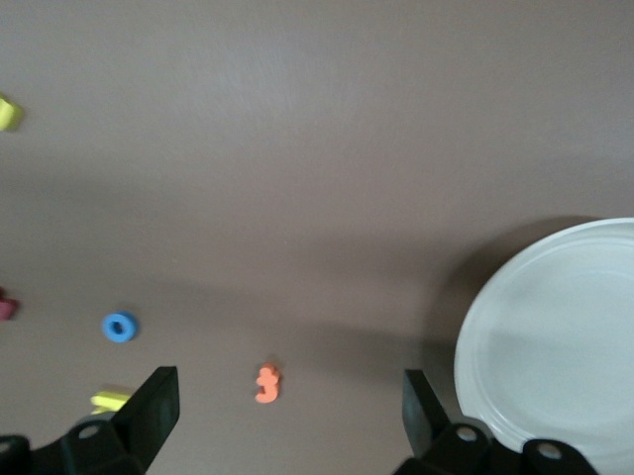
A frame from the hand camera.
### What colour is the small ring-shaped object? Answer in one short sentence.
The small ring is blue.

### How far ahead along the tool axis is the beige plate located at (565, 337) from the TCP in inches?
4.0 inches

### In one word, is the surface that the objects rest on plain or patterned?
Plain

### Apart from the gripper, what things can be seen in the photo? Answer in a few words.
A plate and several small colourful pieces

### How far do I need to slide sideways to line up with the beige plate located at (565, 337) in inches?
right 7.3 inches

